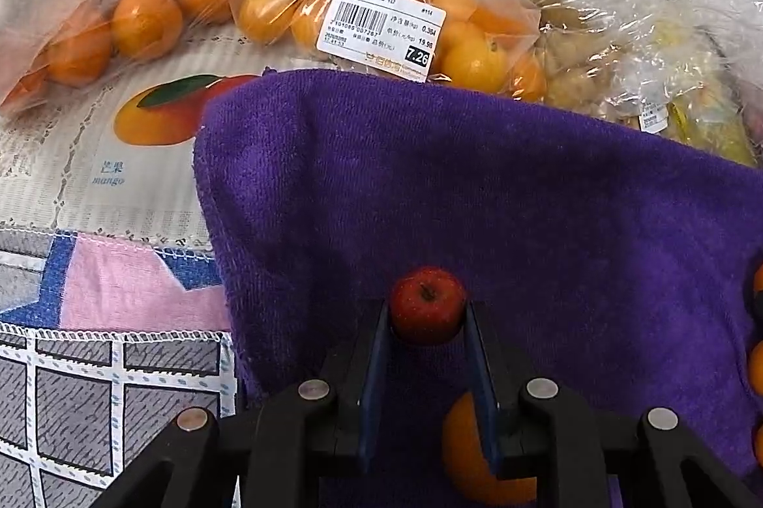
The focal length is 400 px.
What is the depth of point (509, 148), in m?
0.157
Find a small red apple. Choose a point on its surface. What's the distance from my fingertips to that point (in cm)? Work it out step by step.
Where the fingertips would meet: pixel (424, 316), depth ~ 13.1 cm
Small red apple: pixel (428, 303), depth ~ 11.5 cm
Ahead = object depth - fingertip depth = 11.5 - 13.1 = -1.6 cm
Right of the fingertips ~ 0.1 cm
Down from the fingertips ~ -0.8 cm
Straight-line distance = sqrt(ahead**2 + right**2 + down**2) = sqrt((-1.6)**2 + 0.1**2 + (-0.8)**2) = 1.8 cm
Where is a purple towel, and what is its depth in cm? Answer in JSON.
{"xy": [530, 202], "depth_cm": 16.8}
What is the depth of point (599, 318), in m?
0.155
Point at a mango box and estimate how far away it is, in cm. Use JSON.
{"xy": [125, 135], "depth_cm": 13.7}
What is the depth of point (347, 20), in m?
0.168
